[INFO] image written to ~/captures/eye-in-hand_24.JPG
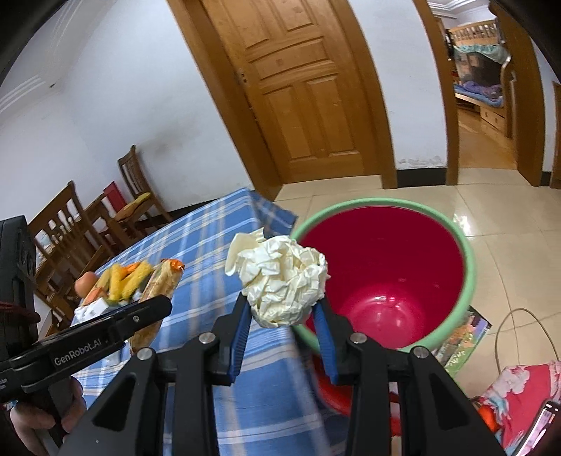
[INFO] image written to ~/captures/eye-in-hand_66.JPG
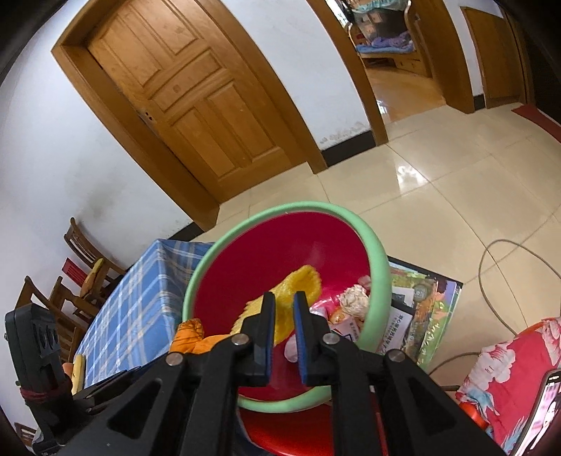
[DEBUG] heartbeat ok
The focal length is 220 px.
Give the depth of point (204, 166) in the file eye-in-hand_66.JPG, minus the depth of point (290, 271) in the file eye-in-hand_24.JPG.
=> 132.0 centimetres
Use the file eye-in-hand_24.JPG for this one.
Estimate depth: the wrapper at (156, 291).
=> ~15.3 centimetres
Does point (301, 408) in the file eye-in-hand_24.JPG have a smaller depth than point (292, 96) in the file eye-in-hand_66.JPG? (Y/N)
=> Y
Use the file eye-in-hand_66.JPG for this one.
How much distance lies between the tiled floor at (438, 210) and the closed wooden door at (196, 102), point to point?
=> ~145.1 centimetres
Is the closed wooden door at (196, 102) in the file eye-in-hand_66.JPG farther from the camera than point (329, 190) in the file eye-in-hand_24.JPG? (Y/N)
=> N
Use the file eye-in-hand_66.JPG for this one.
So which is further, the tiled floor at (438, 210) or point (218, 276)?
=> the tiled floor at (438, 210)
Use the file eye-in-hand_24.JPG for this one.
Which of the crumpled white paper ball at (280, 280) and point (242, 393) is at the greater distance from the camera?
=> point (242, 393)
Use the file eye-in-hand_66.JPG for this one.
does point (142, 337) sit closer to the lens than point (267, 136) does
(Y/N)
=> Y
